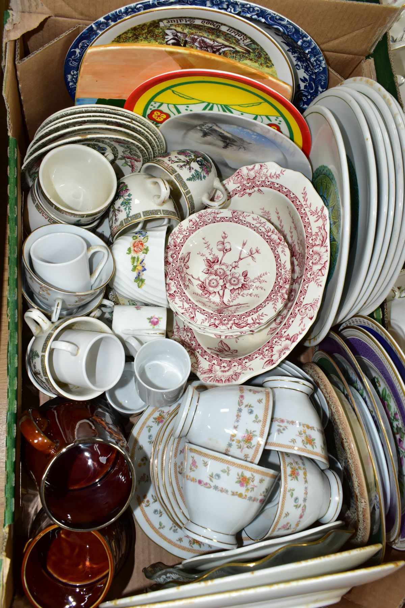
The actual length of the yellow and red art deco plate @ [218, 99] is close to 17.2 cm.
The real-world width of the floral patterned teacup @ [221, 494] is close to 7.9 cm.
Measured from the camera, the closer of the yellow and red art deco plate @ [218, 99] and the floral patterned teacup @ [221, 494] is the floral patterned teacup.
